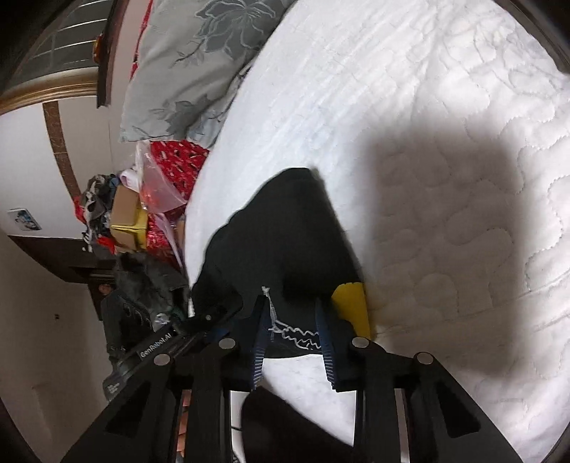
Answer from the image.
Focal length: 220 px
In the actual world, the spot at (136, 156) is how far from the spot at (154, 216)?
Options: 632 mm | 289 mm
289 mm
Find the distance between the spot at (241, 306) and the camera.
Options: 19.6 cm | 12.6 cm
19.6 cm
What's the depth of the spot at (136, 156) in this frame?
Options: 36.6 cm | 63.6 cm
63.6 cm
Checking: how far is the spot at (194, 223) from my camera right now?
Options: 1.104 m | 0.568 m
0.568 m
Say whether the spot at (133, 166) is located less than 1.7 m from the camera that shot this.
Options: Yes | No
Yes
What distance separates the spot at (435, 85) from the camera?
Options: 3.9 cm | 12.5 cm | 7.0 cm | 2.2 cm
7.0 cm
